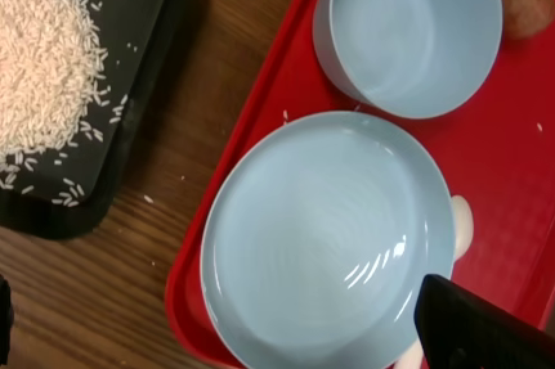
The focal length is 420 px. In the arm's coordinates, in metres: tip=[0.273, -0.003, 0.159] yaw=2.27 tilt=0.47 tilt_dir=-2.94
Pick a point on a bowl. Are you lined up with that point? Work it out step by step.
Bowl: at (410, 5)
Going straight down, the gripper lands at: (150, 190)
Error right in the picture ~ 0.180 m
Error up in the picture ~ 0.127 m
Picture right, in the arm's axes = (cos(yaw), sin(yaw)) = (cos(2.27), sin(2.27)) = (-0.644, 0.765)
Picture up, in the arm's axes = (-sin(yaw), cos(yaw)) = (-0.765, -0.644)
Move = error right * picture right + error up * picture up = 0.180 * (-0.644, 0.765) + 0.127 * (-0.765, -0.644) = (-0.213, 0.056) m
Goal = tip + move = (0.273, -0.003) + (-0.213, 0.056) = (0.060, 0.053) m
Length of the move = sqrt((-0.213)**2 + 0.056**2) = 0.220 m
Lined up (within 0.02 m)? 0.220 >= 0.02, so no
